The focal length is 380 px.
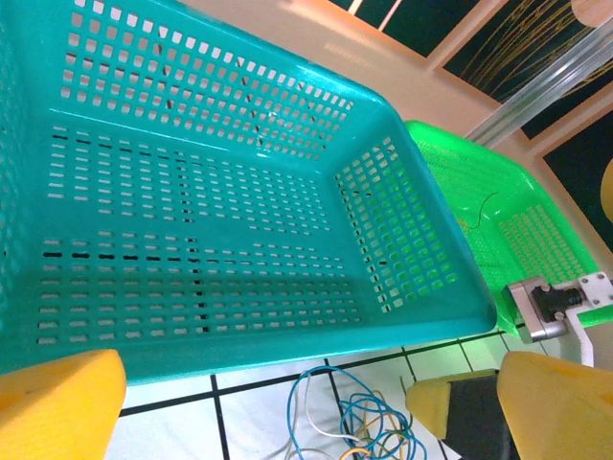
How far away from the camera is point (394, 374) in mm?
348

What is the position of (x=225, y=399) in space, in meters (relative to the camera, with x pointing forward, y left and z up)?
(0.250, 0.053, -0.111)

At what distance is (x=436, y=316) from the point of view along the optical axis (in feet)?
1.02

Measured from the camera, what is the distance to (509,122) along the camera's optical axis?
29.29 inches

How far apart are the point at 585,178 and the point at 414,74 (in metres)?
0.36

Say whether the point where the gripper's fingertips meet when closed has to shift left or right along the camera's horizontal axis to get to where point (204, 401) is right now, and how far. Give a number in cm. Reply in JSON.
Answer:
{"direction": "left", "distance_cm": 6.6}

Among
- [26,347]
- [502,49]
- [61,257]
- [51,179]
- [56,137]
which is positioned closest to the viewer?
[26,347]

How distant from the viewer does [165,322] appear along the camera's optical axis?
253mm

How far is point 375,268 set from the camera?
0.37 m

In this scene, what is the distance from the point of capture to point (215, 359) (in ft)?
0.49

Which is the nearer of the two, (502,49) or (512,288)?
(512,288)

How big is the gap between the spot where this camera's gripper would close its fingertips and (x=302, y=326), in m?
0.23

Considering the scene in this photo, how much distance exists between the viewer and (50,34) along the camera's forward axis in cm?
24.9

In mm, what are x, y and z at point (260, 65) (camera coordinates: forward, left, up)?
(319, 38, 141)

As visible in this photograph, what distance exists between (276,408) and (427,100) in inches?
22.96

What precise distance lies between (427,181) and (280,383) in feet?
0.73

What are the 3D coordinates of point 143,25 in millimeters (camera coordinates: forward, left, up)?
(269, 116, 148)

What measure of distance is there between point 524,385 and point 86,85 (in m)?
0.33

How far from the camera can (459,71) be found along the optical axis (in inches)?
24.61

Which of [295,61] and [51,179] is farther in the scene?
[295,61]

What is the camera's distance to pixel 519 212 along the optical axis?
2.071ft

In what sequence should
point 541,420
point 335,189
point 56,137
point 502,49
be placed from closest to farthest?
point 541,420, point 56,137, point 335,189, point 502,49

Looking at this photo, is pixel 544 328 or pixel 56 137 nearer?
pixel 544 328

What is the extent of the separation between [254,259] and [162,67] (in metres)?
0.17

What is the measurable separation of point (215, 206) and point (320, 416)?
190 mm

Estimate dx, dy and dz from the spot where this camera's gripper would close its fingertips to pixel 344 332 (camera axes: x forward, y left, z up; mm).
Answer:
(102, -19, -17)

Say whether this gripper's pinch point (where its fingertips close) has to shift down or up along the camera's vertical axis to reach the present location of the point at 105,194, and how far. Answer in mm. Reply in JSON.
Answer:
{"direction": "up", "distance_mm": 62}
